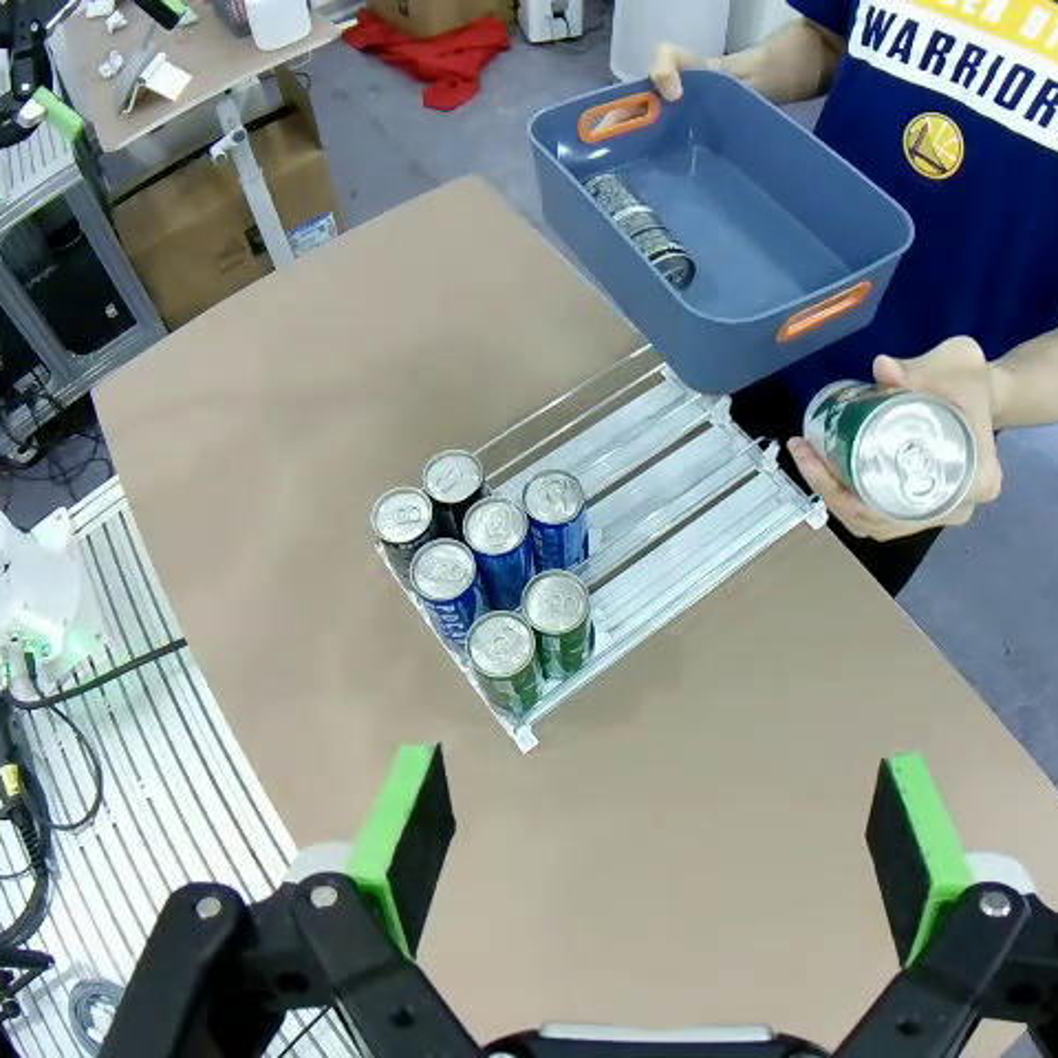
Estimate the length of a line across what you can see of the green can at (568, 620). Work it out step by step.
Actual size ~ 4.3 cm
Endpoints: (535, 631), (589, 614)
Size in the image = sqrt((589 - 535)**2 + (631 - 614)**2) = 57 px
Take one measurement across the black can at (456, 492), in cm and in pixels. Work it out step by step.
Actual size ~ 4.4 cm
Endpoints: (433, 502), (483, 483)
Size in the image = sqrt((483 - 433)**2 + (502 - 483)**2) = 53 px
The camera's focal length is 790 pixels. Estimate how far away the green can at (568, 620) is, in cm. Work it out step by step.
Depth = focal length * actual size / size in the image = 790 * 4.3 / 57 = 59.6 cm
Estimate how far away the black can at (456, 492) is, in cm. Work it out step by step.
Depth = focal length * actual size / size in the image = 790 * 4.4 / 53 = 65.6 cm
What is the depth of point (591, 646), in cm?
67.7
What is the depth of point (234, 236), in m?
1.750
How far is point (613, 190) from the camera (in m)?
0.569
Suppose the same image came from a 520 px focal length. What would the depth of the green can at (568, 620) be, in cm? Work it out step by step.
Depth = focal length * actual size / size in the image = 520 * 4.3 / 57 = 39.2 cm
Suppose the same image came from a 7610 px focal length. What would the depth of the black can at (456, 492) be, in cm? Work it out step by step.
Depth = focal length * actual size / size in the image = 7610 * 4.4 / 53 = 631.8 cm
